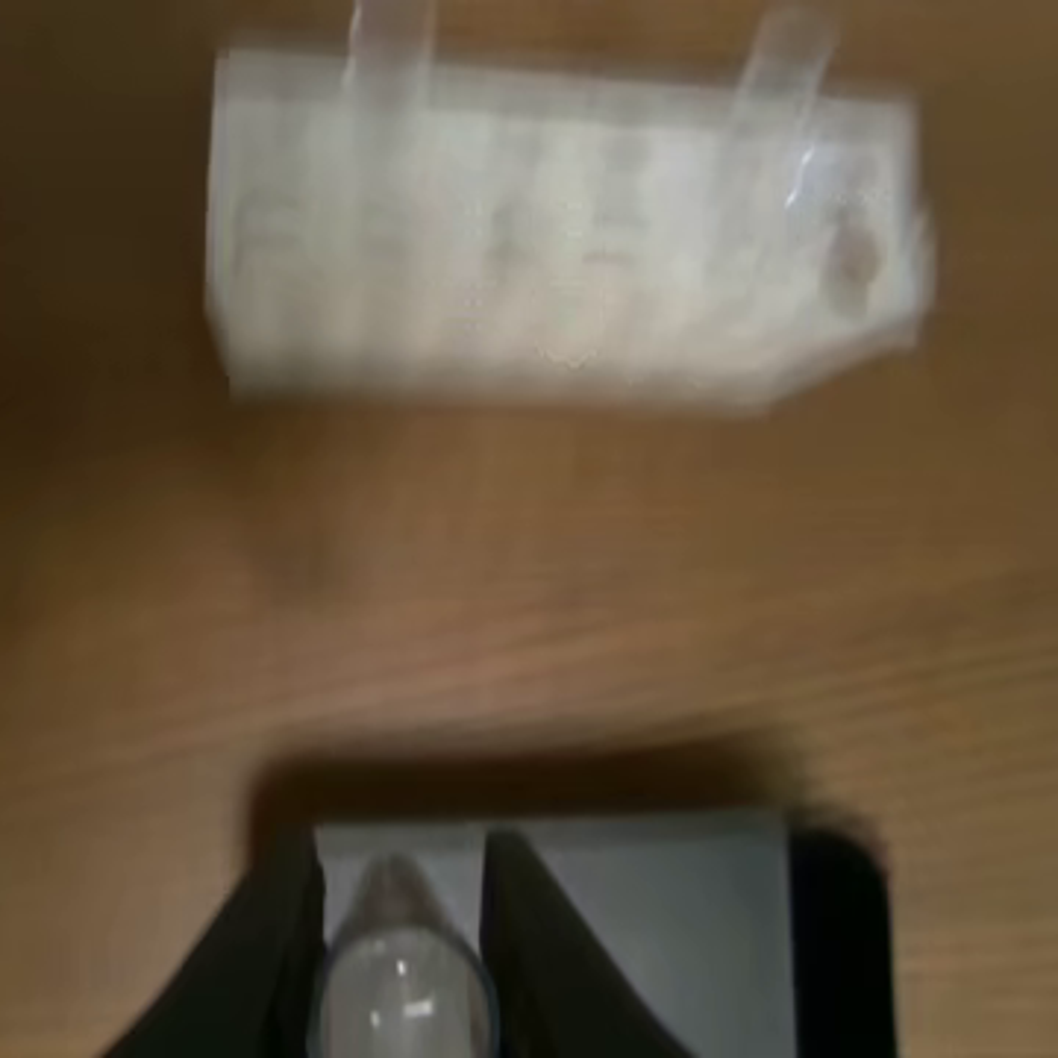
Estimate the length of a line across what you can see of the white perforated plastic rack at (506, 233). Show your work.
Real span ~ 18.3 cm
Opposite edges: (213, 194), (921, 210)
Span in pixels = sqrt((921 - 213)**2 + (210 - 194)**2) = 708 px
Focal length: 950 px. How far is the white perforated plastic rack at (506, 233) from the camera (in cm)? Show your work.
Distance from the camera = focal length * real span / span in pixels = 950 * 18.3 / 708 = 24.6 cm
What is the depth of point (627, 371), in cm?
31.2
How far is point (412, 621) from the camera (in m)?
0.312
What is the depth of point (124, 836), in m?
0.297
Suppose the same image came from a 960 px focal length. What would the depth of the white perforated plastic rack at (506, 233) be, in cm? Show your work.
Distance from the camera = focal length * real span / span in pixels = 960 * 18.3 / 708 = 24.8 cm
